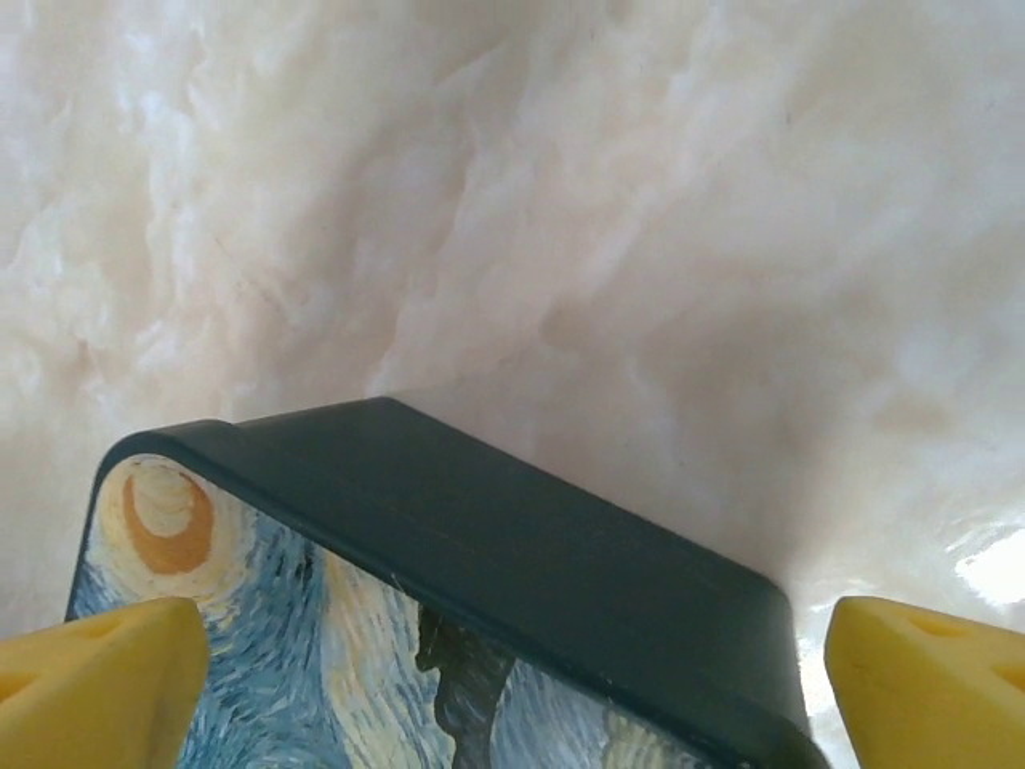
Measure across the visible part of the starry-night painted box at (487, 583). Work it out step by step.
Physical size ~ 13.9 cm
Endpoints: (74, 583), (769, 583)
Size in pixels = 769 - 74 = 695 px
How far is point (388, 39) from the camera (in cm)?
16.2
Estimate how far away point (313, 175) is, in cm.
17.4
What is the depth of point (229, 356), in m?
0.190
